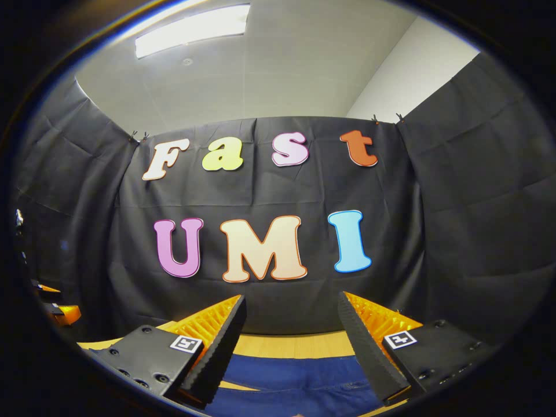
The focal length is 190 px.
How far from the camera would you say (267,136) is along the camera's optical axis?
3.124 feet

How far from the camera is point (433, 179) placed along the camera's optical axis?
722 mm

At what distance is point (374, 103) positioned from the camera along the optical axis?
4.275 feet

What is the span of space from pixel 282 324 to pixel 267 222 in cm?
52.7

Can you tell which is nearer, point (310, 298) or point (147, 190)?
point (310, 298)

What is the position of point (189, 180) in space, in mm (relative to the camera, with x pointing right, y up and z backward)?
(-468, 168, -883)

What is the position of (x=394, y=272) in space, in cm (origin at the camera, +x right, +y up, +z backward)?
(54.5, -34.3, -69.8)

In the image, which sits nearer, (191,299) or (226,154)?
(191,299)

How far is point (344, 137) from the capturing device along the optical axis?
92.5 centimetres

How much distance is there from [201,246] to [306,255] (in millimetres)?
473

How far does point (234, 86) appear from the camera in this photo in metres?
1.647

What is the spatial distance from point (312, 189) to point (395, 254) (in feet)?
1.770

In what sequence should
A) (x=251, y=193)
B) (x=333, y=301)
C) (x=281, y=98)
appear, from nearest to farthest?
(x=333, y=301) < (x=251, y=193) < (x=281, y=98)

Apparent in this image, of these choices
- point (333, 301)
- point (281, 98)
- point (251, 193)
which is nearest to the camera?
point (333, 301)

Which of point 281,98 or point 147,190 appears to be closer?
point 147,190

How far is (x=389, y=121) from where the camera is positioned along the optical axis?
1121 millimetres

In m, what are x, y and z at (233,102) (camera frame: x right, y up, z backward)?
(-0.580, 1.501, -1.912)

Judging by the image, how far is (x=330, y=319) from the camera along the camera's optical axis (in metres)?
0.661

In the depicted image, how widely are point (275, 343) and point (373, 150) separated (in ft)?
3.945

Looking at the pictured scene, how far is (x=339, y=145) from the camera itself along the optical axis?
2.998ft

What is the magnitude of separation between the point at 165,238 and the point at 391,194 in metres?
1.157

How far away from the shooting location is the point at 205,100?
183.6cm

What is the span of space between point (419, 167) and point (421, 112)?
411mm
